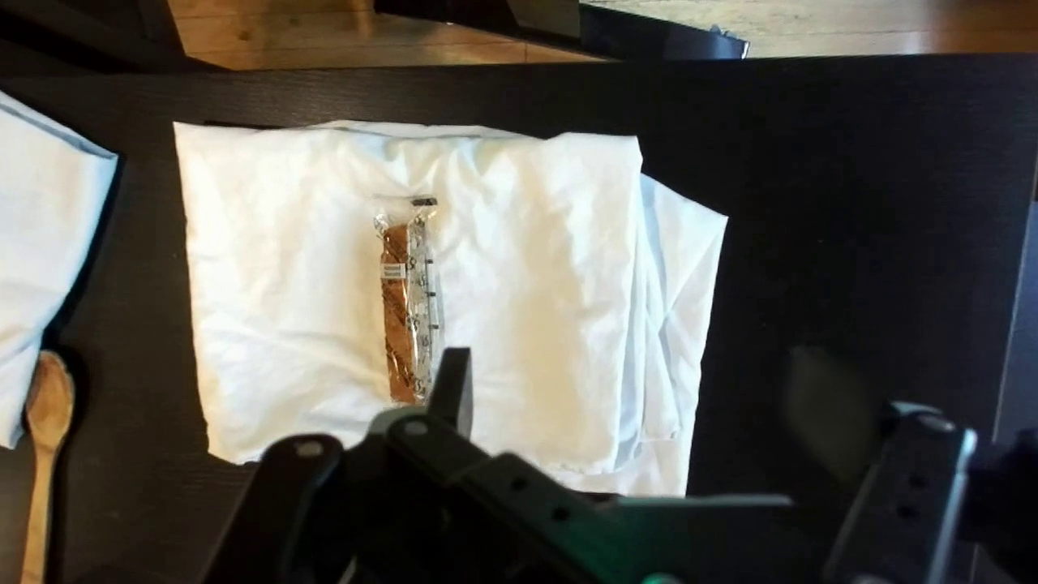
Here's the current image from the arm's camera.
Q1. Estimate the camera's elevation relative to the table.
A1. 428 mm

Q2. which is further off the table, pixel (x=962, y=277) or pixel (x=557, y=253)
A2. pixel (x=557, y=253)

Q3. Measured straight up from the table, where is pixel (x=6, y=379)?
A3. 20 mm

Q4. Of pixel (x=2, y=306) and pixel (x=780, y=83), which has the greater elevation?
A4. pixel (x=2, y=306)

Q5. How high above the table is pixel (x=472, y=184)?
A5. 29 mm

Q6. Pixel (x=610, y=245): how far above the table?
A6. 26 mm

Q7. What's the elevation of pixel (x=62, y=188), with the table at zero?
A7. 15 mm

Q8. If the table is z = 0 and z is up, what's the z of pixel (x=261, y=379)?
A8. 20 mm

